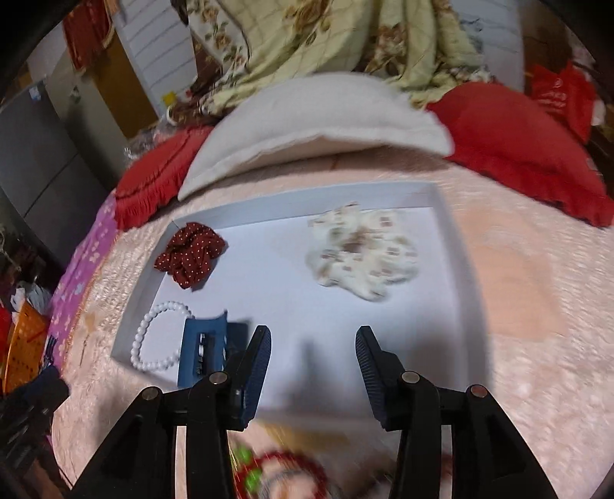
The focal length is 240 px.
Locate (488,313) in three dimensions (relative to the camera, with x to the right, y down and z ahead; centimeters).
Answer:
(14.2, 3.2, 14.6)

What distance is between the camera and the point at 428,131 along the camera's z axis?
0.701 ft

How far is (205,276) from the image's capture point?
24.0 centimetres

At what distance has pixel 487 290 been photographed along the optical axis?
15.6 centimetres

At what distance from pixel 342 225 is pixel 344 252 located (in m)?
0.021

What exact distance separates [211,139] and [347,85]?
236 millimetres

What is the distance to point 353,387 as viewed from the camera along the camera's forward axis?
147mm

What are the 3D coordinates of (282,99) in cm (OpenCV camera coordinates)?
(-3.9, -24.9, 27.3)

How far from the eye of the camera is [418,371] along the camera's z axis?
0.461 ft

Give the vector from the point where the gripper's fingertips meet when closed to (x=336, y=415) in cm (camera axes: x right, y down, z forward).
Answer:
(1.8, 6.1, 1.0)

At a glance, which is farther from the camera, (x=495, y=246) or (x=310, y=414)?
(x=495, y=246)

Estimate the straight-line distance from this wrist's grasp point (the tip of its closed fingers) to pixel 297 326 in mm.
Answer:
57

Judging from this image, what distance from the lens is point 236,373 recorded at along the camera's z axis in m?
0.080

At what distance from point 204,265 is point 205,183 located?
18.1 cm

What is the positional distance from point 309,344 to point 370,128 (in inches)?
9.46

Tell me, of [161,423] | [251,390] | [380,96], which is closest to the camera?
[161,423]

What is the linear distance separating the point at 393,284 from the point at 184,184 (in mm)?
373

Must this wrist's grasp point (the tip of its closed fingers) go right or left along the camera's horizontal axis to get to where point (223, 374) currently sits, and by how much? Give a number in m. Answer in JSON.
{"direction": "left", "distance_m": 0.032}

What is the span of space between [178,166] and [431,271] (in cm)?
44.0

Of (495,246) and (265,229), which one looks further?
(265,229)

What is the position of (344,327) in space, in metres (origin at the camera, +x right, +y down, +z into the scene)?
(0.027, 0.042, 0.174)

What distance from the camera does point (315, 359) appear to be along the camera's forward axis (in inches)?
6.52

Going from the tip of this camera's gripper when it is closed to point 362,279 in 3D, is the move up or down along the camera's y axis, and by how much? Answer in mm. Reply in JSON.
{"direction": "up", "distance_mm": 31}

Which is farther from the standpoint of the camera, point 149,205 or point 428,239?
point 149,205

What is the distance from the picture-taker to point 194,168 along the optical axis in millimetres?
339

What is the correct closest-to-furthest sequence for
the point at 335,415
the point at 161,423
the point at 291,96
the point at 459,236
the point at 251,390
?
the point at 161,423
the point at 251,390
the point at 335,415
the point at 459,236
the point at 291,96

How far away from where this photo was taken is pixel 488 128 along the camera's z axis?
217 millimetres
